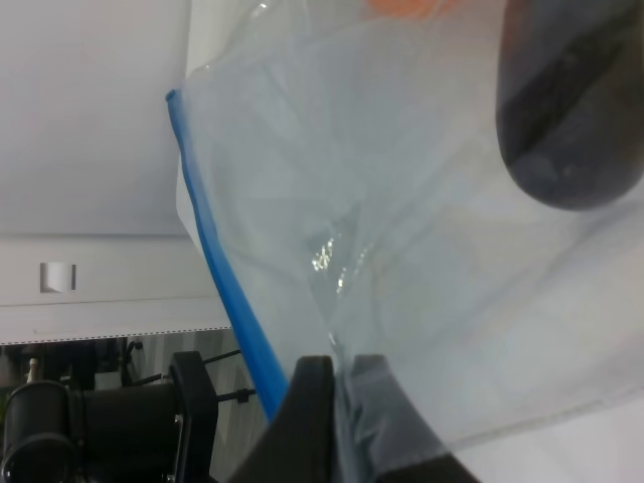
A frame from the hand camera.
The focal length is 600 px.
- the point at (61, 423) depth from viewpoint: 0.548 m.
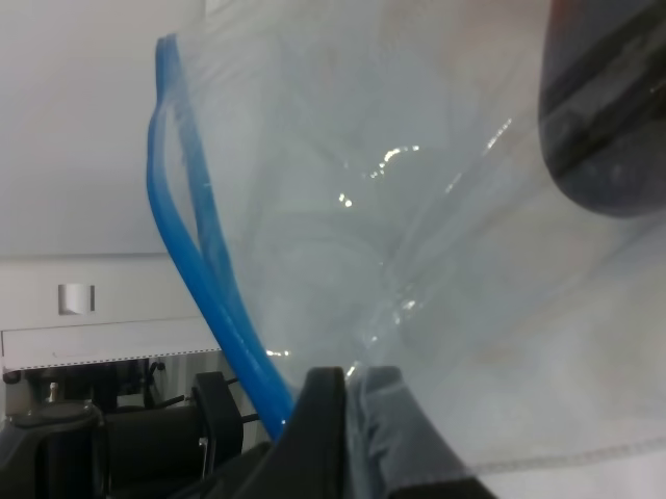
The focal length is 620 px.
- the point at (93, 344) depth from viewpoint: 1.584 m.
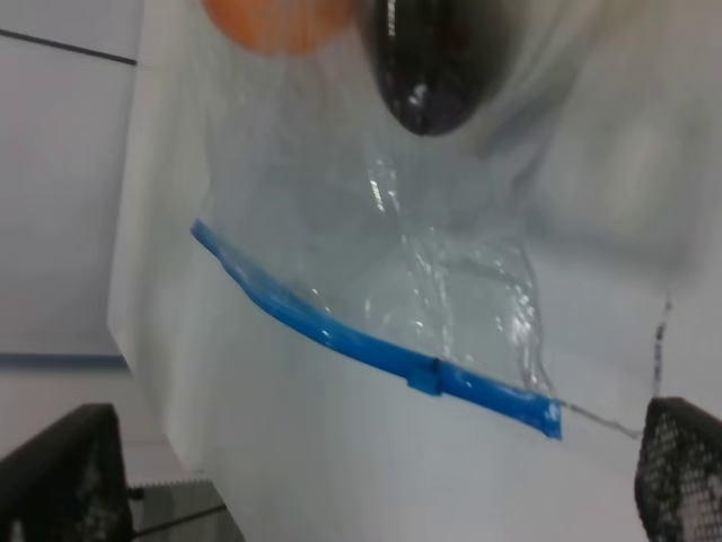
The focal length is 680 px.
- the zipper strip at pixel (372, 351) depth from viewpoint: 0.219 m.
